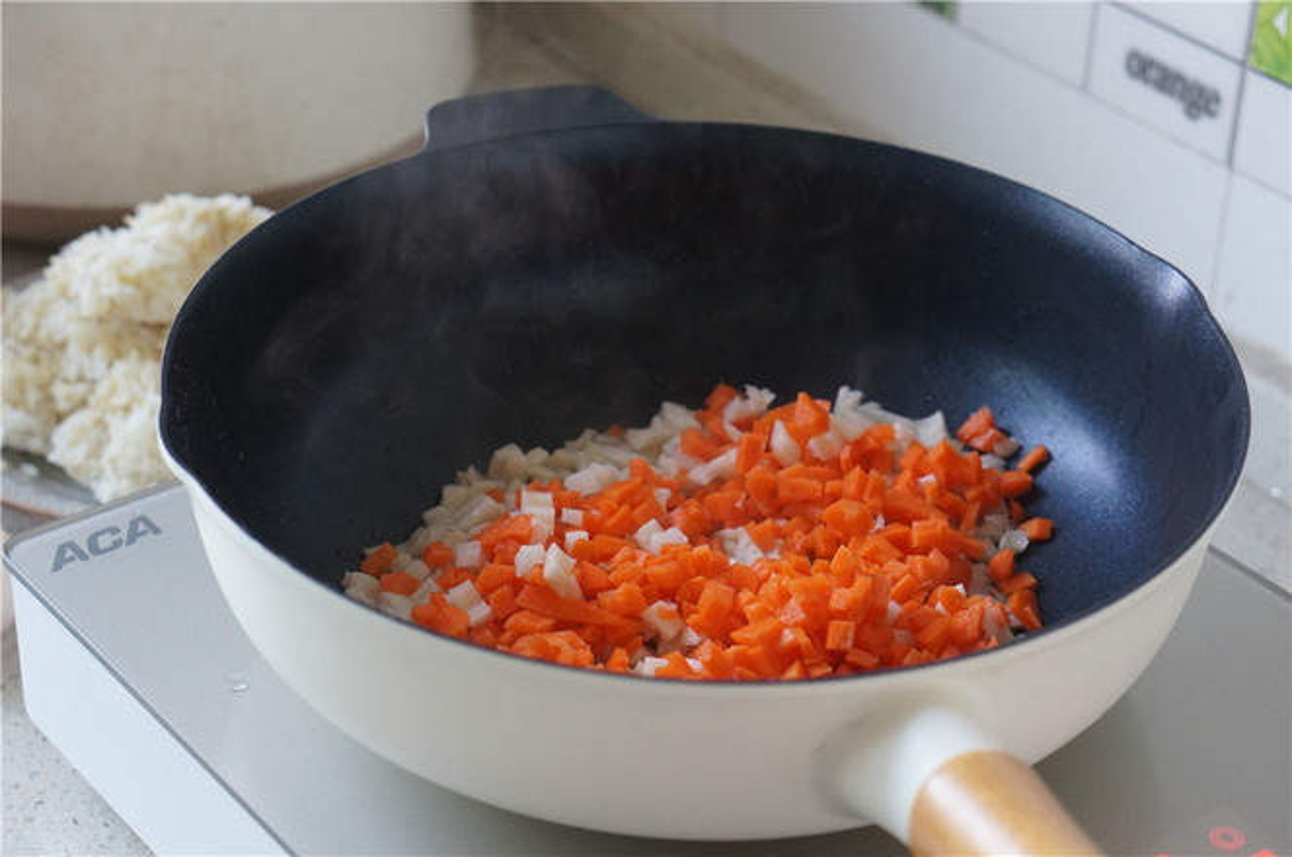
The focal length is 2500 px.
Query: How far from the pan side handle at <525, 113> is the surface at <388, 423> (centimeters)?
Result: 11.0 centimeters
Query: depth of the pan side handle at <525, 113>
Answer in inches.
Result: 30.7 inches
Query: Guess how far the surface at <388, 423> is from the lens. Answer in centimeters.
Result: 74.3 centimeters
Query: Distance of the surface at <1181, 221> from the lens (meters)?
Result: 0.869 meters
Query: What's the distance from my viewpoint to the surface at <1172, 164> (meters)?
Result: 0.866 meters
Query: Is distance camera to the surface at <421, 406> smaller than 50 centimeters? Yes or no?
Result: no
